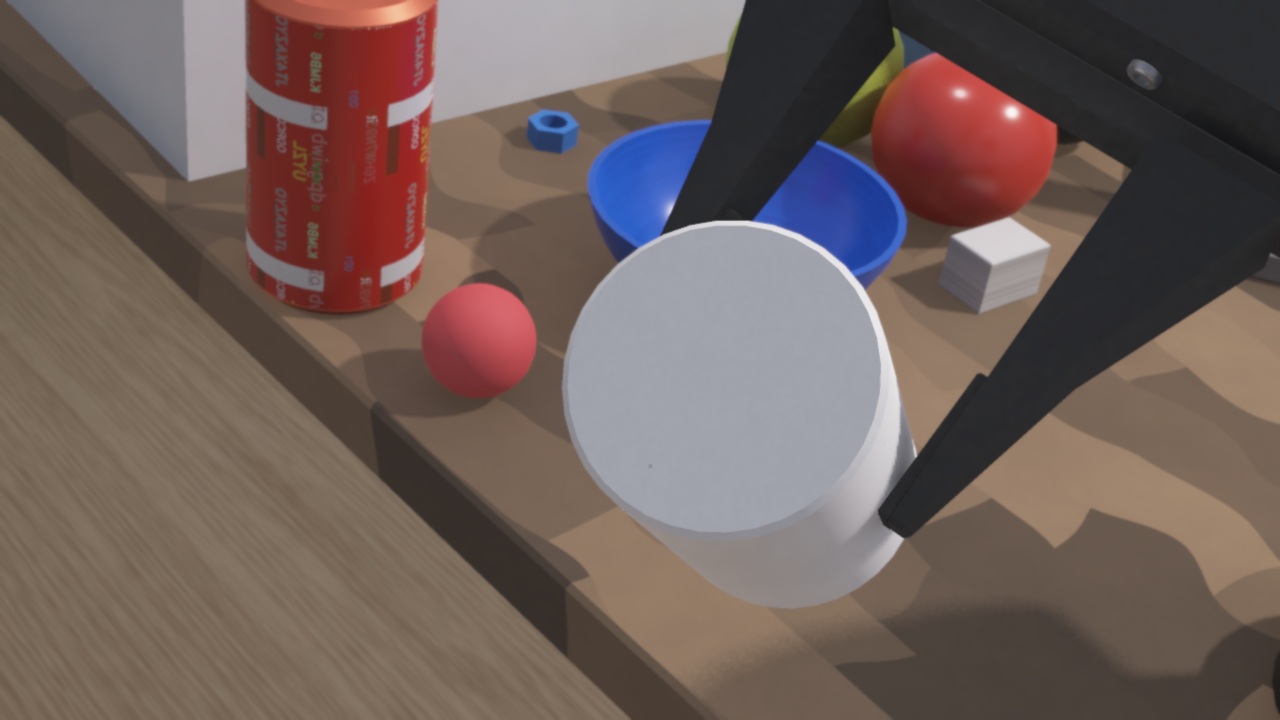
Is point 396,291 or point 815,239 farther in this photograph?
point 815,239

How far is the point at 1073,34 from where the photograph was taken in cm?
25.2

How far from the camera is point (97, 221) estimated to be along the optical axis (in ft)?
6.869

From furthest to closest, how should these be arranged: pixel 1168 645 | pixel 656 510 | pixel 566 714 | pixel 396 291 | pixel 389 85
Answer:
1. pixel 566 714
2. pixel 396 291
3. pixel 389 85
4. pixel 1168 645
5. pixel 656 510

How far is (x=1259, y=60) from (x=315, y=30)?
0.408 meters

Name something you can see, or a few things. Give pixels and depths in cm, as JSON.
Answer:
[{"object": "cylinder", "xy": [742, 410], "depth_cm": 22.5}, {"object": "block", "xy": [994, 265], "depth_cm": 70.5}]

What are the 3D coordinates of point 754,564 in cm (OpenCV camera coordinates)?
(1.5, 2.7, 24.1)

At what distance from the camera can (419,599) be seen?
5.396ft

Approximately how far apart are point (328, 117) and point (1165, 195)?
1.355 ft

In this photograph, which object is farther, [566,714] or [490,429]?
[566,714]

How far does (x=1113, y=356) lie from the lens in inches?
10.10

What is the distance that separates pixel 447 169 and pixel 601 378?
1.782ft

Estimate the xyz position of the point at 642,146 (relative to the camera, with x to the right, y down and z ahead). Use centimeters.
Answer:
(0.1, -8.6, 72.2)

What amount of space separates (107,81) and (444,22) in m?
0.146

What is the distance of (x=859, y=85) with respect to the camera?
0.923 ft

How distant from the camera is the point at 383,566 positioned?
65.94 inches

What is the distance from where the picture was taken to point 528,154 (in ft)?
2.559

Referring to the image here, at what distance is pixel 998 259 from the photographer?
707mm
